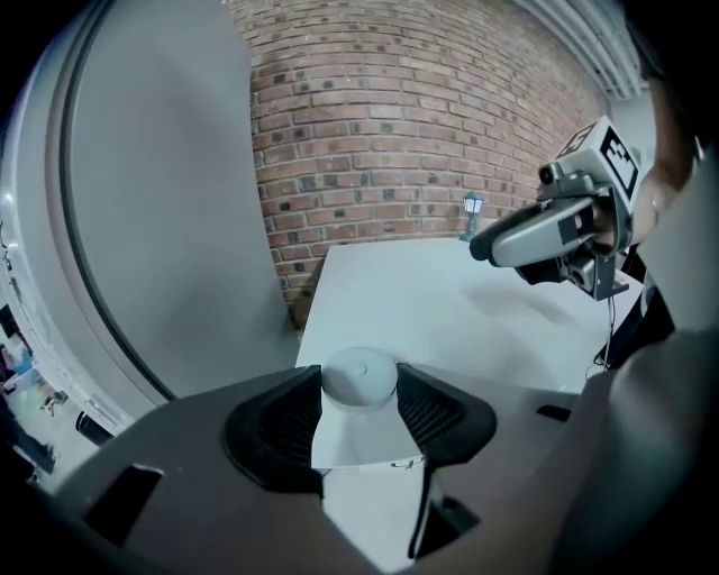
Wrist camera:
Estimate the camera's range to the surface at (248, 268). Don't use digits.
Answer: Three hundred eighty-four millimetres
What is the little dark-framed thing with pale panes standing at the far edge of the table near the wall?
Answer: It looks like a small lantern-style lamp, shaped like a miniature street light.
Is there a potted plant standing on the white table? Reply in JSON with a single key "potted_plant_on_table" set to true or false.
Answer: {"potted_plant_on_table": false}
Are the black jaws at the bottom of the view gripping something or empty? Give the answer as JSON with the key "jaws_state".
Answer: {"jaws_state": "gripping something"}
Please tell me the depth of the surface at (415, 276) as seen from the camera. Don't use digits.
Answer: Three hundred forty-six millimetres
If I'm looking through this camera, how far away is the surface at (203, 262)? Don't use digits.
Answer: Two hundred twenty-eight millimetres
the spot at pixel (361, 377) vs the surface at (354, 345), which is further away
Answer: The surface at (354, 345)
